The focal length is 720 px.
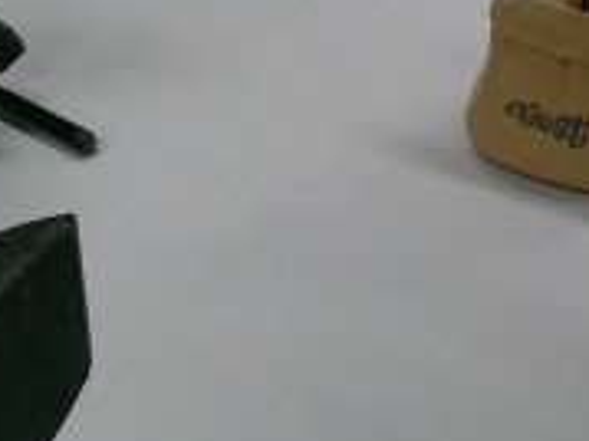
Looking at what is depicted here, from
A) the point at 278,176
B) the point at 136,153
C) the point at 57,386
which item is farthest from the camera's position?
the point at 136,153

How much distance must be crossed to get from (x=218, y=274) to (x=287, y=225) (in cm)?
3.5

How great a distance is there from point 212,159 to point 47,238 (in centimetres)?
23.9

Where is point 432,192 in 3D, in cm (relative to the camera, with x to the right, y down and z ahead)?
(5.6, -1.1, 28.7)

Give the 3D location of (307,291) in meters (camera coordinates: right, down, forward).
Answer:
(0.005, 0.025, 0.256)

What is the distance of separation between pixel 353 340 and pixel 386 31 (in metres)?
0.214

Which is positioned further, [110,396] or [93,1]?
[93,1]

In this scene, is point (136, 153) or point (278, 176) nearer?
point (278, 176)

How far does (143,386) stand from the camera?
233 millimetres

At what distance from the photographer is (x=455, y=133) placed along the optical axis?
12.43 inches

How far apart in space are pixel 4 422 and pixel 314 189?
0.751ft

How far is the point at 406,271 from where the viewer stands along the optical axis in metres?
0.258

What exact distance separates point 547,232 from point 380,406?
9.9 centimetres

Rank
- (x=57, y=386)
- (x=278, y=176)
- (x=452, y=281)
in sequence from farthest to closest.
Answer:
(x=278, y=176)
(x=452, y=281)
(x=57, y=386)

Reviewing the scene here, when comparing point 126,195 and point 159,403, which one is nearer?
point 159,403

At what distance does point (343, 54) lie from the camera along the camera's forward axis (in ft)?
1.236

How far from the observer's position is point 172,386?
23.2 centimetres

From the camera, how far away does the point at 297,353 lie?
9.28 inches

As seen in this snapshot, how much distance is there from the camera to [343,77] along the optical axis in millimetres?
360

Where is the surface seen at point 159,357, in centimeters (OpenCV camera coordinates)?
(-4.4, 4.5, 24.2)

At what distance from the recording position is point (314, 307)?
0.821ft

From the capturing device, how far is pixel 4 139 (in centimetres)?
35.0

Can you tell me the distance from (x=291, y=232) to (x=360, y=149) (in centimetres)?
5.7
